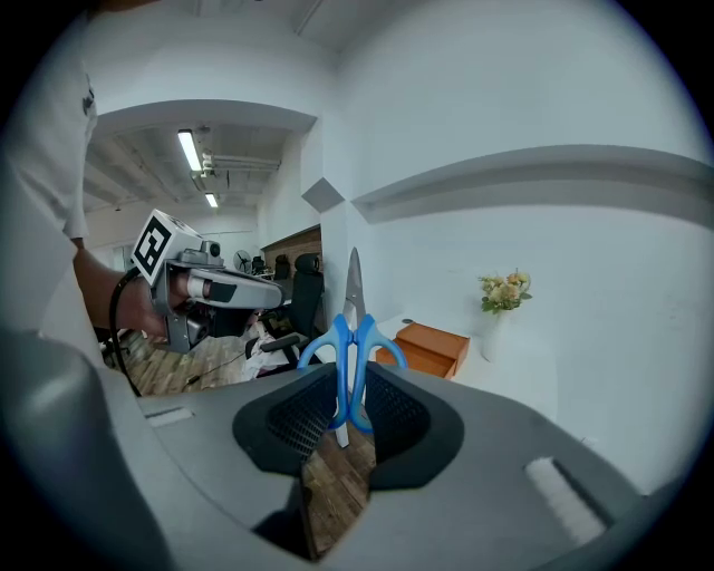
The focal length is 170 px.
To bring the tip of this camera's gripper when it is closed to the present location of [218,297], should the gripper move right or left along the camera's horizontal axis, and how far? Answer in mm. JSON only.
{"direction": "left", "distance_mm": 134}

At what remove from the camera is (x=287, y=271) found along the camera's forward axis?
9.851 ft

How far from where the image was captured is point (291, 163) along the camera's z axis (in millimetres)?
2063

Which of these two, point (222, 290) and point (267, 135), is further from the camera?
point (267, 135)

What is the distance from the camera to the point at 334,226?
120.7 cm

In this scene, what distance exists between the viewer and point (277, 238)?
3.04m

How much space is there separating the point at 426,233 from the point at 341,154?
775mm

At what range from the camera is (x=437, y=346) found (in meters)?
0.54

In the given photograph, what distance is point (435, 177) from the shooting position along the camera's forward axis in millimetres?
670

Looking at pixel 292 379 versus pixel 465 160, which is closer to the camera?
pixel 292 379

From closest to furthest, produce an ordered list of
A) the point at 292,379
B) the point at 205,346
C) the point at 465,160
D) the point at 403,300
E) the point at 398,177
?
the point at 292,379, the point at 465,160, the point at 398,177, the point at 403,300, the point at 205,346

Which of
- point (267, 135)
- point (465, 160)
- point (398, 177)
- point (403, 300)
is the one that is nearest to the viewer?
point (465, 160)

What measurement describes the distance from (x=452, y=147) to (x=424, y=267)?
580mm

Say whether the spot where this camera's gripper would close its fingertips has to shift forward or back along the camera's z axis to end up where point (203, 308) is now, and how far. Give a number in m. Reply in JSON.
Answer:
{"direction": "forward", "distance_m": 0.066}

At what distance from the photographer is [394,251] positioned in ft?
3.38

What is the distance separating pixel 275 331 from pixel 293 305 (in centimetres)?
32.9

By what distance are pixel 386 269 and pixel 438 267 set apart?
14.62 inches

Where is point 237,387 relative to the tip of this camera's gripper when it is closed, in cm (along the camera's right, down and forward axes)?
(-4.9, -0.3, -4.4)

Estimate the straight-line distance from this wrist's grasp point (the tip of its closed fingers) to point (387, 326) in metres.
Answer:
0.80

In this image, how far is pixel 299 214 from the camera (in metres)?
1.95

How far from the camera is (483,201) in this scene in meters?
0.57

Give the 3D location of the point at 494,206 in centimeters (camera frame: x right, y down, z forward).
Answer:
(57.3, -31.3, 54.4)

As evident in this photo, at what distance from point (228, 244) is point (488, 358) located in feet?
22.01

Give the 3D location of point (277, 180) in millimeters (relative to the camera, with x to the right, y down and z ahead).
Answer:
(-1507, -1963, 2760)

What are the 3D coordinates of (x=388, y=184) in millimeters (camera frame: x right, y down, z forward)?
(168, -501, 781)

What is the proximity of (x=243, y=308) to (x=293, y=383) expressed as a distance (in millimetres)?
121

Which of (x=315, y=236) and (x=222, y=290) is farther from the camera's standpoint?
(x=315, y=236)
